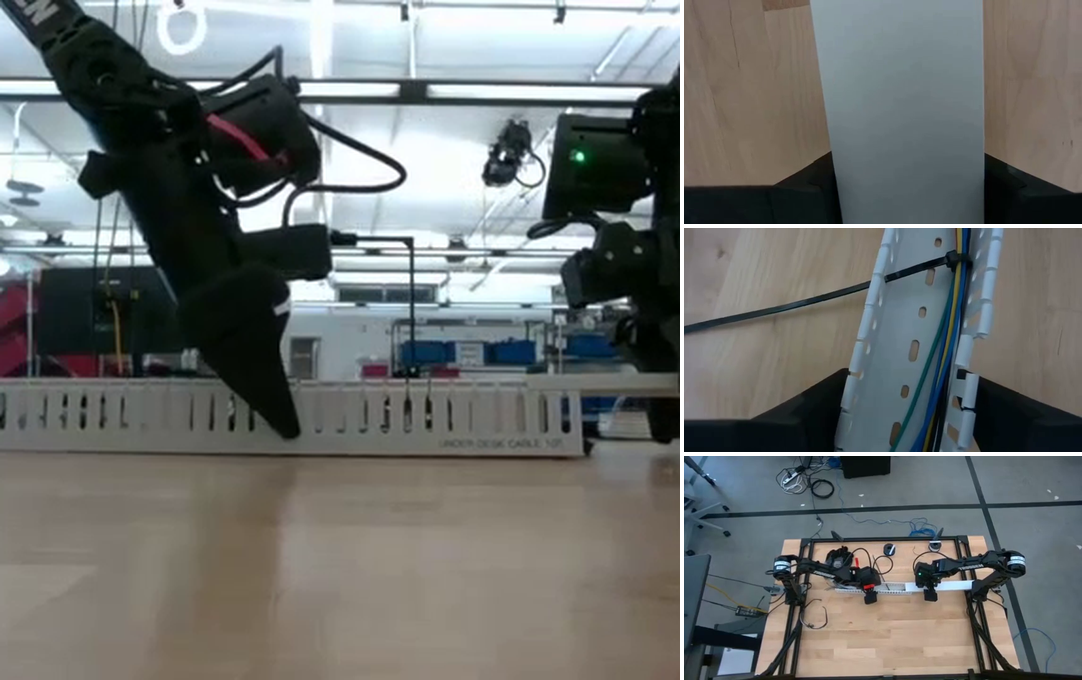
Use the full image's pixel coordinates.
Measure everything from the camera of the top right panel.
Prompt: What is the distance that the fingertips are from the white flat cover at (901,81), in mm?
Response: roughly 55 millimeters

